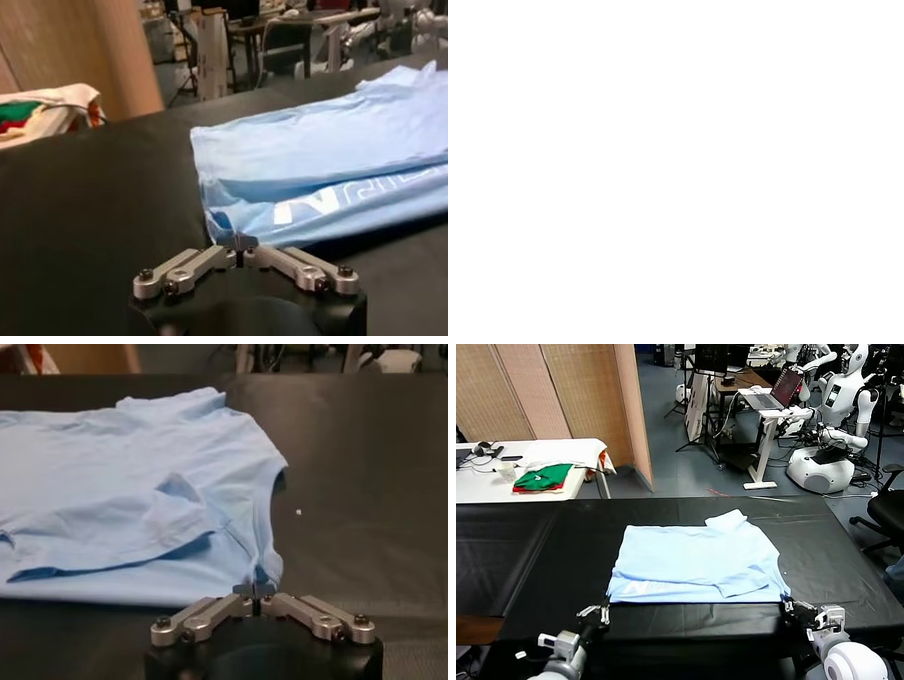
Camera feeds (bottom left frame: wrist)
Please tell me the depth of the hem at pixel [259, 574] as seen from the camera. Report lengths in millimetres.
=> 244
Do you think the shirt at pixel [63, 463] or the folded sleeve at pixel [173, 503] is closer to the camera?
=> folded sleeve
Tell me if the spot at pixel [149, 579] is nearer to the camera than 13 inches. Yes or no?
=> yes
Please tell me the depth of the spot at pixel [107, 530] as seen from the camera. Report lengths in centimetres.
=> 27.6
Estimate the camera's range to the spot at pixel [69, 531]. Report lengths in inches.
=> 10.9
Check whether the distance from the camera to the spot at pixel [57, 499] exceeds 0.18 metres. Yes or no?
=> yes
